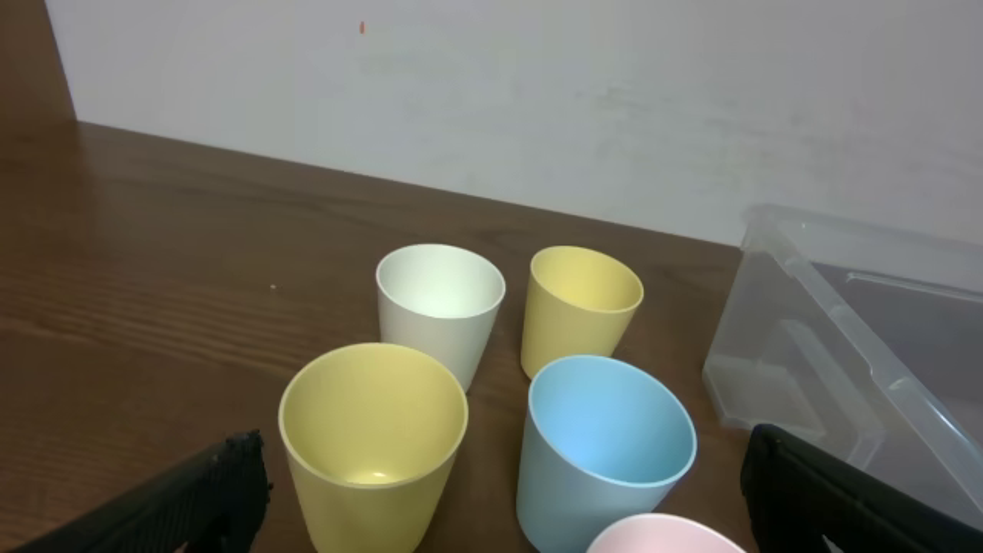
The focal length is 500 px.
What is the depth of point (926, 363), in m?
0.40
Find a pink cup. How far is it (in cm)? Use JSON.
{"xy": [670, 527], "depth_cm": 20.3}
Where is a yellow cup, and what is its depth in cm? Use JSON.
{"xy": [585, 286], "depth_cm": 35.7}
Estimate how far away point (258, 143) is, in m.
0.59
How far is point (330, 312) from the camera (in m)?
0.38
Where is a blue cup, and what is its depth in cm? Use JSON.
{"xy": [608, 438], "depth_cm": 27.2}
